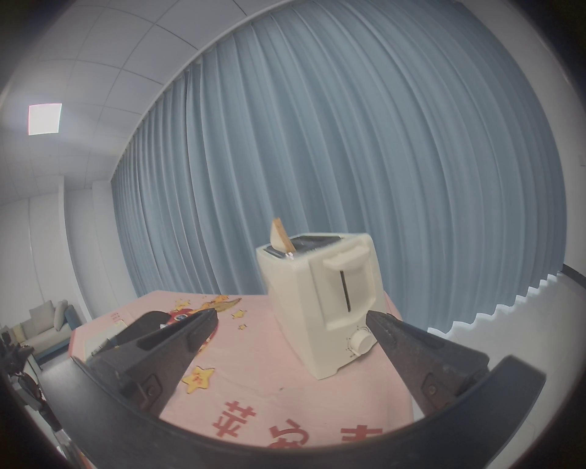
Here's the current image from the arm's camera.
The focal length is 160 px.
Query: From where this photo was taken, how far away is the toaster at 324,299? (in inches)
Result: 6.0 inches.
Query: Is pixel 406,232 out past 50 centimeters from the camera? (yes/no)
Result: Yes.
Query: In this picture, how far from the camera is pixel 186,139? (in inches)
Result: 41.3 inches.
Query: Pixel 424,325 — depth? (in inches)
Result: 29.5 inches.
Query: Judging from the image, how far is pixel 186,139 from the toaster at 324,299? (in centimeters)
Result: 155.9 centimeters.
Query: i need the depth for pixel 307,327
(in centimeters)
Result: 14.9 centimeters.
